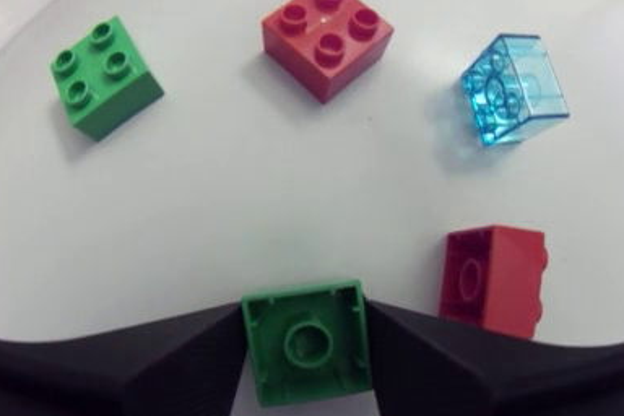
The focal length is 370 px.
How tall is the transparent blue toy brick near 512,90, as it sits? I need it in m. It stands 0.031 meters high.
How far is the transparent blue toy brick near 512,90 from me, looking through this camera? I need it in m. 0.100 meters or so.
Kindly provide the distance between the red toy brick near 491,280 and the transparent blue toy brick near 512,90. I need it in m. They're about 0.060 meters apart.
